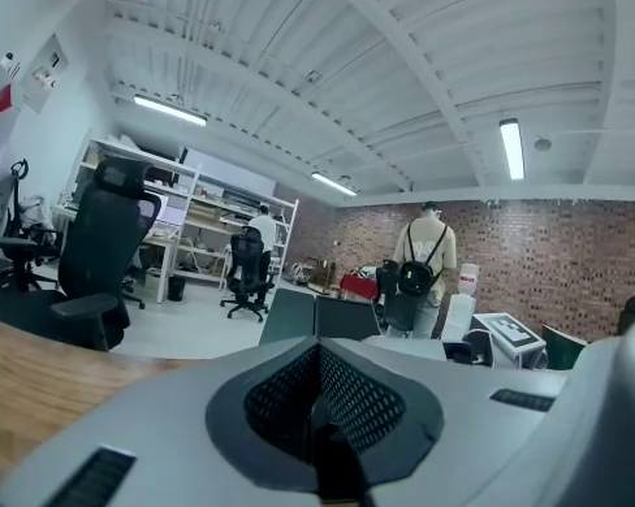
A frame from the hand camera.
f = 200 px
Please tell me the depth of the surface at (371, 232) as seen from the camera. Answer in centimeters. 447.0 cm or so.
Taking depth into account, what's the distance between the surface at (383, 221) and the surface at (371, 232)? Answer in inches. Estimated: 14.8 in.
